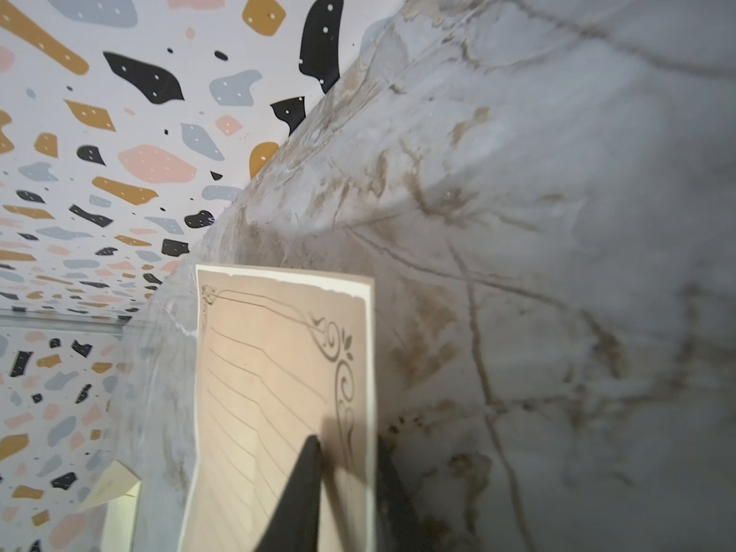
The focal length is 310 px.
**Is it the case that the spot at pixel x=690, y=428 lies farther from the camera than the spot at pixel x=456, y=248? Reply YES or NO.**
NO

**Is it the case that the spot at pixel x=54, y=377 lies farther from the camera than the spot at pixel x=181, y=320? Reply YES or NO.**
YES

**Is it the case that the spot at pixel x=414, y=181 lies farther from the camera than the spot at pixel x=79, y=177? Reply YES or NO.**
NO

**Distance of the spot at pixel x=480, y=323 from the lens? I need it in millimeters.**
84

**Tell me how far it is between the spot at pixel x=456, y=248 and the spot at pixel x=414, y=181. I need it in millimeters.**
31

